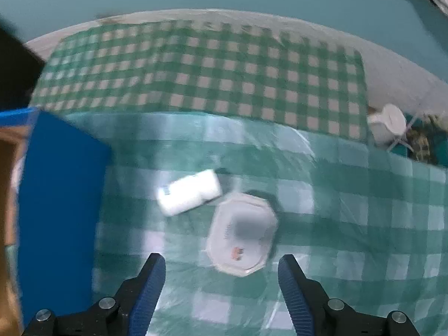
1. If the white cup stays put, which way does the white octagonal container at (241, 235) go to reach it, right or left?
right
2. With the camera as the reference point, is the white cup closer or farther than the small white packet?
farther
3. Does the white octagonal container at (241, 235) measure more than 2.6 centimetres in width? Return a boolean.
true
